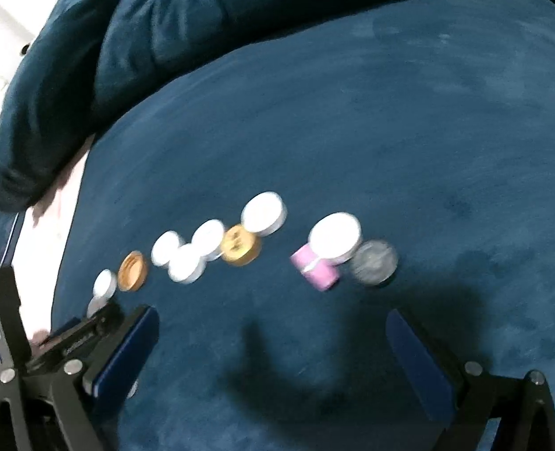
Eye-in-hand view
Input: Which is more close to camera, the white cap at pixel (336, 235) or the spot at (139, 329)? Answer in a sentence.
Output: It's the spot at (139, 329).
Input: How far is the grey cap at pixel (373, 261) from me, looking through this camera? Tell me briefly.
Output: Somewhere near 151mm.
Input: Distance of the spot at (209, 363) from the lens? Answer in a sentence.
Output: It's 178mm away.
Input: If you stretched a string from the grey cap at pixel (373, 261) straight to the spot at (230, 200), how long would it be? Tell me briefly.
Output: Approximately 139mm.
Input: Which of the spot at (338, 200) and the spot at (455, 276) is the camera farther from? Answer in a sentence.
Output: The spot at (338, 200) sits farther back.
